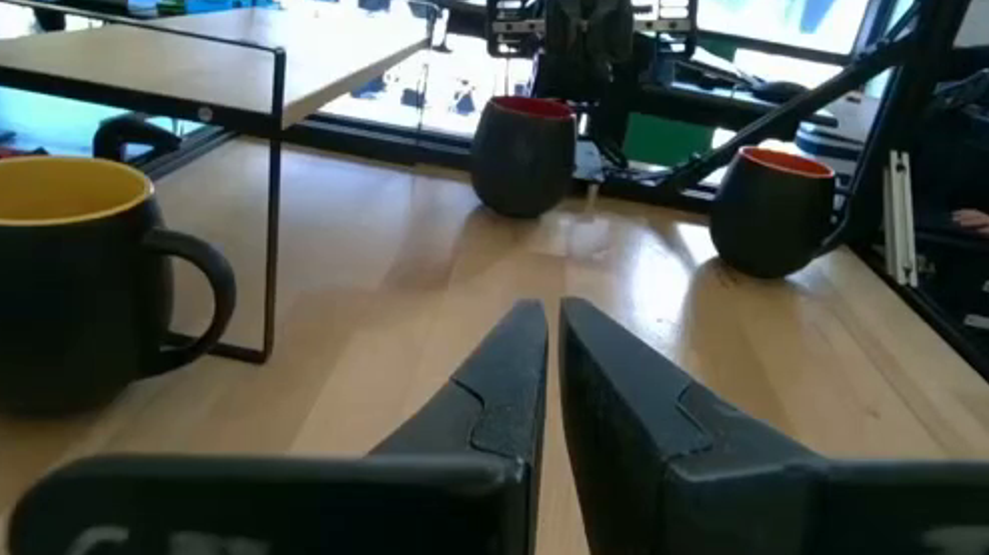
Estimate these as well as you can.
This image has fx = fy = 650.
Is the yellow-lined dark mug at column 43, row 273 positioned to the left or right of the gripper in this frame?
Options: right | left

left

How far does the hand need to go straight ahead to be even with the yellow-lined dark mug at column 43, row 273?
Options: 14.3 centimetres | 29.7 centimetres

14.3 centimetres

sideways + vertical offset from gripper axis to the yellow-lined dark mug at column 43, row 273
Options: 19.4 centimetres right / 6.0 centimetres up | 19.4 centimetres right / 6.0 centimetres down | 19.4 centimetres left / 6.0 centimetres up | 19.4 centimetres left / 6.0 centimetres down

19.4 centimetres left / 6.0 centimetres down

